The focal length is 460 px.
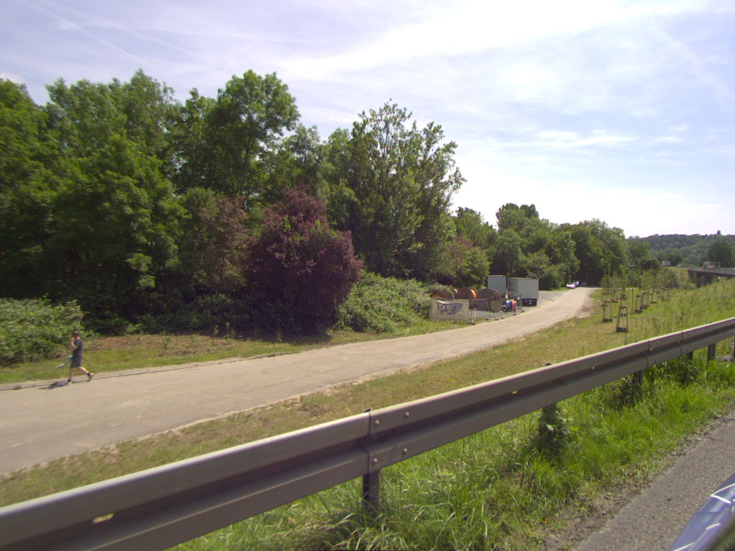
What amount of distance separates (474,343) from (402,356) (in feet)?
21.4

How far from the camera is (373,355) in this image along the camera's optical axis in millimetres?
22081

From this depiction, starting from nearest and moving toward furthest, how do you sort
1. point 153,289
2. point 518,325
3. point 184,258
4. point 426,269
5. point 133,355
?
point 133,355, point 153,289, point 184,258, point 518,325, point 426,269

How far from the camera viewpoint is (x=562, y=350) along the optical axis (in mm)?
24625

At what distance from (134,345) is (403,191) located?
93.4 ft

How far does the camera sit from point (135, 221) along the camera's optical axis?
24195 mm

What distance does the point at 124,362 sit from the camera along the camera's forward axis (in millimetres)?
18608

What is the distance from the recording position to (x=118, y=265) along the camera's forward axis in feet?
85.7

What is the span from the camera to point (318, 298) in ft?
86.3

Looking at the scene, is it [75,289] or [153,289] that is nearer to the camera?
[75,289]

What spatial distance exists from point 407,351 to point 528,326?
631 inches

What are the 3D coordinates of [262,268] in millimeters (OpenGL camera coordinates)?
(-6146, 410, -26530)

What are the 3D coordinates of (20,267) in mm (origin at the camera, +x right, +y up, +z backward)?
(-19050, 416, -24695)

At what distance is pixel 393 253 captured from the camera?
45.8 metres

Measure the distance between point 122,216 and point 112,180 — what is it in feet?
5.77

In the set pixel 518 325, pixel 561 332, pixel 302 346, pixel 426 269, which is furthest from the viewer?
pixel 426 269

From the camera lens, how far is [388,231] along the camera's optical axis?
146ft

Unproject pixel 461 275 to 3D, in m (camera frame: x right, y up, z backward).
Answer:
(12.77, 0.04, -61.73)

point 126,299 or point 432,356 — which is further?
point 126,299

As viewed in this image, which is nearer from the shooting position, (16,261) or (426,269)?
(16,261)

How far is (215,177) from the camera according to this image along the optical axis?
4536 centimetres

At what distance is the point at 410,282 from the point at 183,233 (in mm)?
22862

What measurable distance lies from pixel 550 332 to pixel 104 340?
27813 mm
